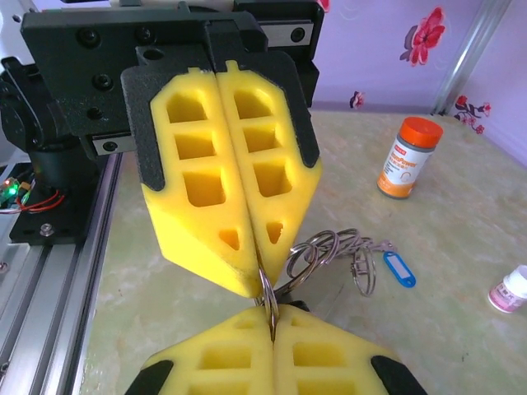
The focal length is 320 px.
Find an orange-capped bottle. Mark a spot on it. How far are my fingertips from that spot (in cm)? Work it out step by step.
Where the fingertips would meet: pixel (271, 323), depth ≈ 9.3 cm
Orange-capped bottle: pixel (420, 135), depth ≈ 40.4 cm
Ahead = object depth - fingertip depth = 40.4 - 9.3 = 31.1 cm
Right of the fingertips ≈ 19.4 cm
Down from the fingertips ≈ -11.6 cm
Distance = sqrt(ahead^2 + right^2 + down^2) = sqrt(31.1^2 + 19.4^2 + (-11.6)^2) = 38.4 cm
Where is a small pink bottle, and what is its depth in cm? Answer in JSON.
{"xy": [507, 295], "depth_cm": 33.3}
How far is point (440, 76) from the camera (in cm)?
76.9
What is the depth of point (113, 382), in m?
0.245
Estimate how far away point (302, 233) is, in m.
0.394
